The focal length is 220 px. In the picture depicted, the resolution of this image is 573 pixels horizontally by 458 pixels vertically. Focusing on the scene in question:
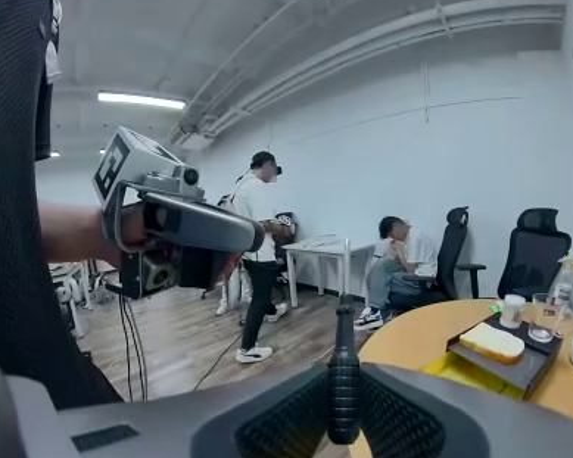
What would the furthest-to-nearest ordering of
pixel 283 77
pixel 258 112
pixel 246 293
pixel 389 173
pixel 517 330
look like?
1. pixel 258 112
2. pixel 246 293
3. pixel 283 77
4. pixel 389 173
5. pixel 517 330

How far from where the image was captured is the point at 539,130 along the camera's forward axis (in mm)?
1003

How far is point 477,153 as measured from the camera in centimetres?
144.5

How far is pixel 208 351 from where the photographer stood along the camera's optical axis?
1831mm

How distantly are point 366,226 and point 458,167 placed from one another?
1.14m

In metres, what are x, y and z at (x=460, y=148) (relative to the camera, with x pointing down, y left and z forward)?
(-0.793, -1.493, 1.566)

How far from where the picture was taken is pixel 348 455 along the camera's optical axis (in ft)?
2.32

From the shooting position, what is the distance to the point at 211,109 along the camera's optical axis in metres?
4.22

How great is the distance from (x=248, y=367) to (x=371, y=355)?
138.9 cm

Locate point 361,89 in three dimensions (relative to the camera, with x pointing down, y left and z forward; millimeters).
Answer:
(-1689, -793, 2359)

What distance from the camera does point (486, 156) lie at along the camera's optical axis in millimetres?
1386

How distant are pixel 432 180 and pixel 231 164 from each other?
148.30 inches

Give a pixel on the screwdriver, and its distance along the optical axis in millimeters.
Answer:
(343,379), 90 millimeters

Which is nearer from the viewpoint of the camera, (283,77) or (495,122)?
(495,122)

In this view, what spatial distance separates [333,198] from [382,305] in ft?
5.01

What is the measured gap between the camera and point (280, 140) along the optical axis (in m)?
3.49

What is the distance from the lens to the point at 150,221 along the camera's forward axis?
190 mm

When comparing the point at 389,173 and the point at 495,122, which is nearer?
the point at 495,122
